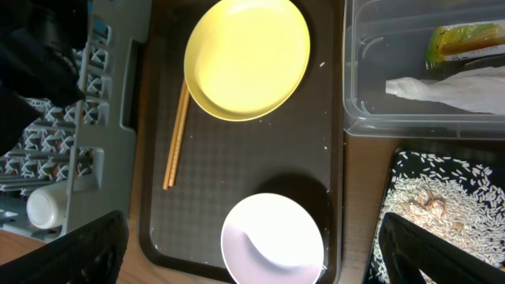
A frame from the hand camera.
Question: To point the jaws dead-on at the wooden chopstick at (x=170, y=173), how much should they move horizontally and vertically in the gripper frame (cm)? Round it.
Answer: left: 12 centimetres; down: 14 centimetres

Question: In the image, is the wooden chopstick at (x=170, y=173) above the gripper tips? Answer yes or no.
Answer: yes

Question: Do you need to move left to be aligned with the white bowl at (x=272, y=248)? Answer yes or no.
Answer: no

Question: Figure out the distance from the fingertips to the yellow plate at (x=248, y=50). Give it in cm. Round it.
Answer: roughly 32 centimetres

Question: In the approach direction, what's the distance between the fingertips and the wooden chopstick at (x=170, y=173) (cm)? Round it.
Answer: roughly 26 centimetres

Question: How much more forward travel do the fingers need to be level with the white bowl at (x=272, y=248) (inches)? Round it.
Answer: roughly 7 inches

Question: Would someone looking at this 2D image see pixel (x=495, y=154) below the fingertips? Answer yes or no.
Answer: no

